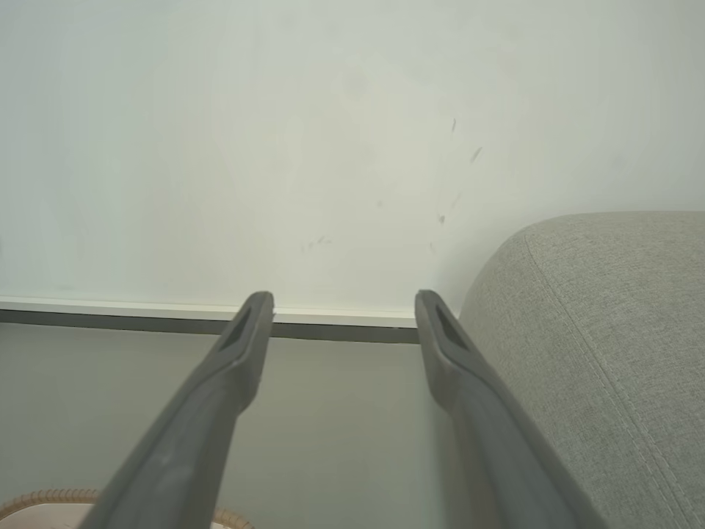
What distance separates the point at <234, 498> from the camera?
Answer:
42.7 centimetres
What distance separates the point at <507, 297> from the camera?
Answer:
31.0 centimetres
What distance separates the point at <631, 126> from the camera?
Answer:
40.9 centimetres
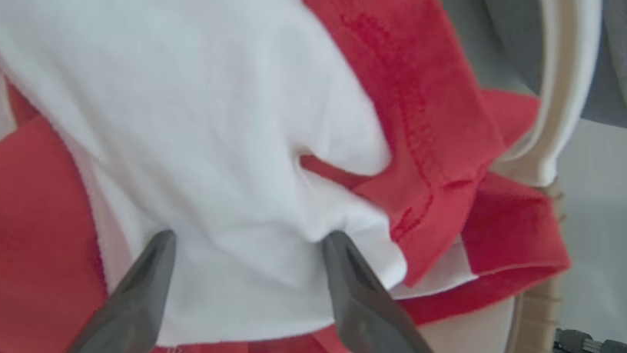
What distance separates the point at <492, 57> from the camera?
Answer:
32.9 centimetres
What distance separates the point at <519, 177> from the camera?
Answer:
11.1 centimetres
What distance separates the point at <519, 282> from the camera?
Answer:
11.2 centimetres
